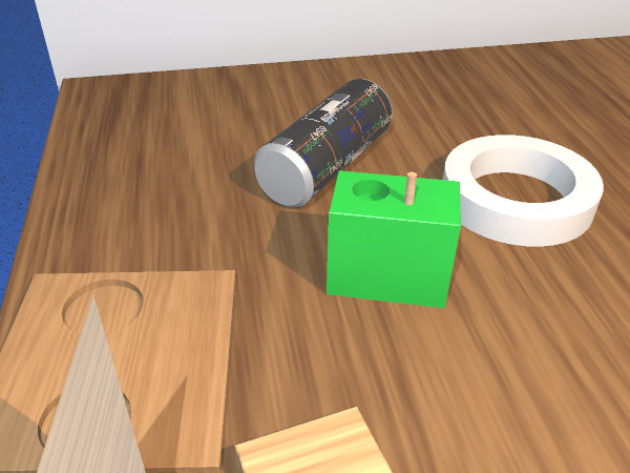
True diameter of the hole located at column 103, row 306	5.0 cm
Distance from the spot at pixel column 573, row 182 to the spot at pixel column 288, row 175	21.2 cm
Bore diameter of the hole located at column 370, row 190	2.3 cm
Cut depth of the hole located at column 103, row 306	0.6 cm
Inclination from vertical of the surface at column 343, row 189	90 deg
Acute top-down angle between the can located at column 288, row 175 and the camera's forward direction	31 deg
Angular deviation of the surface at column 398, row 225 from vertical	1 deg
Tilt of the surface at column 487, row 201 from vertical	89 deg
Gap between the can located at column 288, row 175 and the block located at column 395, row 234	4.2 cm
